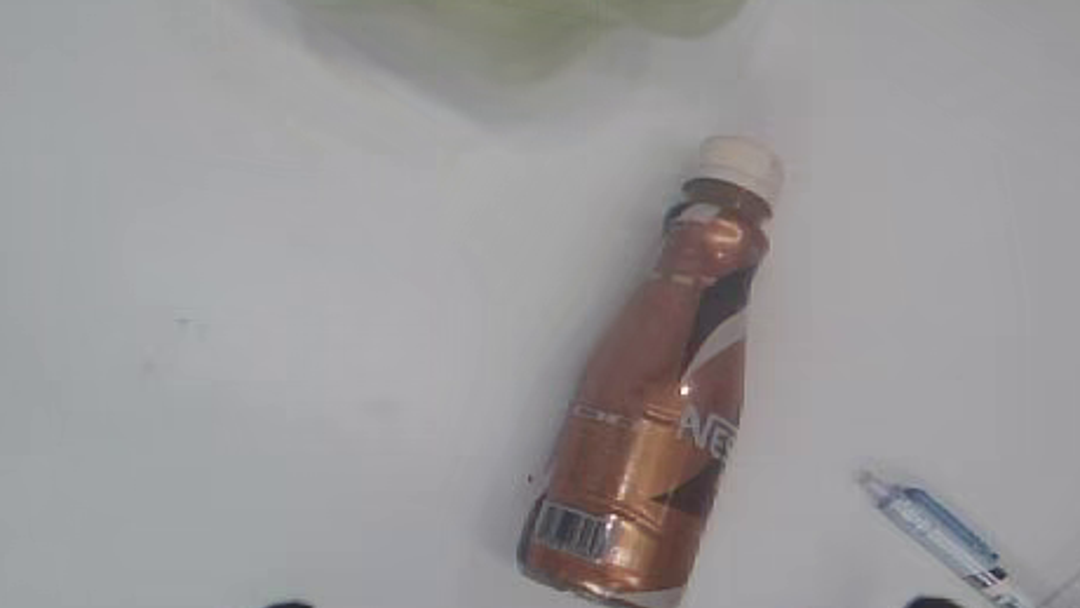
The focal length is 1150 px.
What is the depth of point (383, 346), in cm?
41.1
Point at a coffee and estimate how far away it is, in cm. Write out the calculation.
Location: (649, 430)
Edge pixels: (591, 599), (742, 144)
Apparent size = sqrt((742 - 591)^2 + (599 - 144)^2) = 479 px
Actual size: about 16.0 cm
Distance from the camera = focal length * actual size / apparent size = 1150 * 16.0 / 479 = 38.4 cm
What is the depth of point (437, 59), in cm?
42.2
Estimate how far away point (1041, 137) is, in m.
0.452
